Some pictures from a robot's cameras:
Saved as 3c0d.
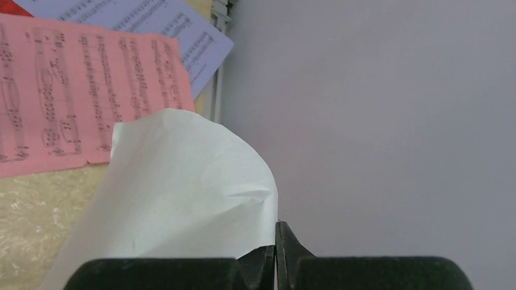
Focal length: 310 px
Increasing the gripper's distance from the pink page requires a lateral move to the right.
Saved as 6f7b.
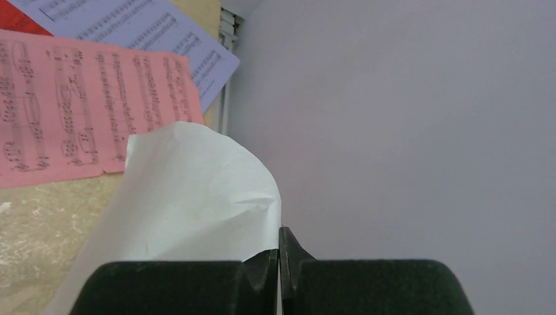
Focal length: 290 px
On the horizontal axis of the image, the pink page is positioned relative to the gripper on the left.
